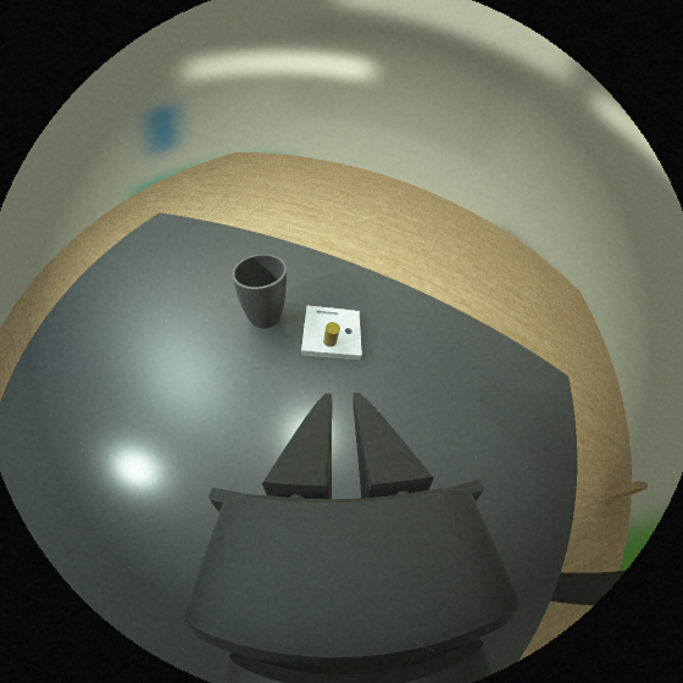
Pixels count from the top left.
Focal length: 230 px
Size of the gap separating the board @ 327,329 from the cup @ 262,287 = 4 cm
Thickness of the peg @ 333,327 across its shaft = 2 cm
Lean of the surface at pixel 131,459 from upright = 90°
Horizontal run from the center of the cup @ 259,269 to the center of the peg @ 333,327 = 12 cm
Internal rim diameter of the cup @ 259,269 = 7 cm
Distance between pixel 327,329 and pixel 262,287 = 10 cm
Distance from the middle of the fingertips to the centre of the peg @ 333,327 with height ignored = 13 cm
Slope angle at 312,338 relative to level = 0°
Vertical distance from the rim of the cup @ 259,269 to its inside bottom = 9 cm
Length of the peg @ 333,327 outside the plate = 3 cm
